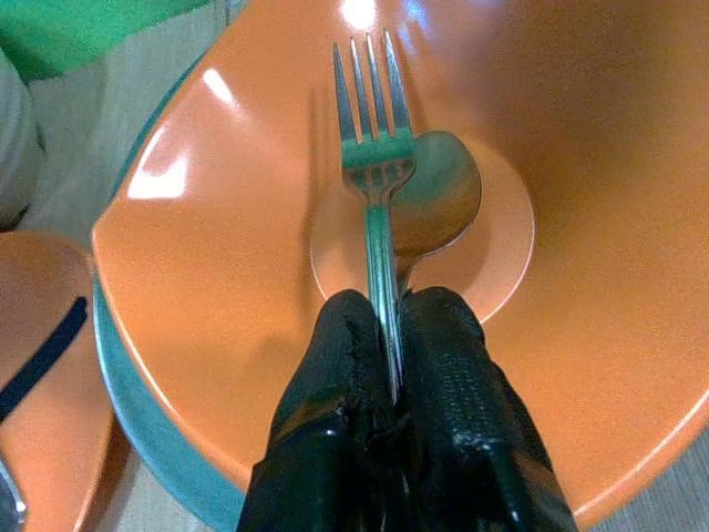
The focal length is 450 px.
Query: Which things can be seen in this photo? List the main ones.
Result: Fork, spoon, orange dishes, teal dish, green item, black gripper
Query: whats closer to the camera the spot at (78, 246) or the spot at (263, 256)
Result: the spot at (263, 256)
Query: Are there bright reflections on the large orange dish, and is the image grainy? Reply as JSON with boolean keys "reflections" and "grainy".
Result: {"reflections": true, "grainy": true}
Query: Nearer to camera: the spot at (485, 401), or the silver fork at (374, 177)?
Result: the spot at (485, 401)
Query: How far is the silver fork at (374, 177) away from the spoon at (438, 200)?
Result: 3.0 centimeters
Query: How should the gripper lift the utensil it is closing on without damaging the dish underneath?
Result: Grip the handle firmly and lift it straight up slowly so it doesn't scrape the glazed surface.
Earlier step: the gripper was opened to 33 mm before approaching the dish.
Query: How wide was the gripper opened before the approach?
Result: 33 mm
